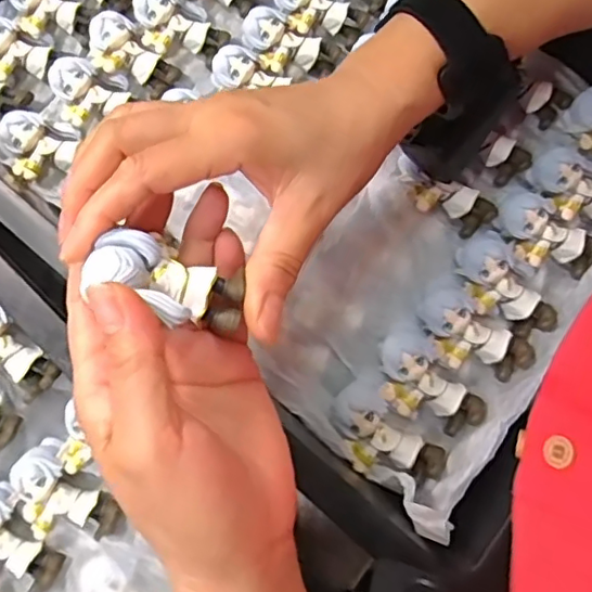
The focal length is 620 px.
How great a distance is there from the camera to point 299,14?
370mm

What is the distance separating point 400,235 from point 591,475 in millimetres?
170

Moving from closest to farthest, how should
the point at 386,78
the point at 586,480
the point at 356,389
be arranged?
the point at 586,480 → the point at 386,78 → the point at 356,389

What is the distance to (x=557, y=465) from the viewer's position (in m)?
0.24

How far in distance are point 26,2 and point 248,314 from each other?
272mm

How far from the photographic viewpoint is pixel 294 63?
37.6 cm

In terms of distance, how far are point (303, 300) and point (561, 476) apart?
166 mm

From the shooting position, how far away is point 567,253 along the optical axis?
1.148 feet

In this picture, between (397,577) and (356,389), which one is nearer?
(397,577)

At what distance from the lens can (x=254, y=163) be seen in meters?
0.24

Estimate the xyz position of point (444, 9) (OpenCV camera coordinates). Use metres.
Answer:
(0.068, -0.132, 0.267)

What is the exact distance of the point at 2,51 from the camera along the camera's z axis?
0.36 metres

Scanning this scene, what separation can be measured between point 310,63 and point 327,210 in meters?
0.16

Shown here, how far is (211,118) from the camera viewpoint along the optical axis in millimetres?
232

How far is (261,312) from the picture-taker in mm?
238

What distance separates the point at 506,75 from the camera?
0.28m

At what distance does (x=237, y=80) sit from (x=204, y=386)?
194 millimetres

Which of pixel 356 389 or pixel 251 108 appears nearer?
pixel 251 108

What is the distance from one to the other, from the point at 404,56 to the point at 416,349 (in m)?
0.15

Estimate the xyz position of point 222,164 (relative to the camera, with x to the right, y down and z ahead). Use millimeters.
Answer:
(-28, -51, 231)

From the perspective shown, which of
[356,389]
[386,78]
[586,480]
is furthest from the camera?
[356,389]

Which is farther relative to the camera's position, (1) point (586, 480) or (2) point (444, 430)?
(2) point (444, 430)

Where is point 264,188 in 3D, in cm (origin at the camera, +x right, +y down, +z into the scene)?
(-1.3, -4.4, 24.4)
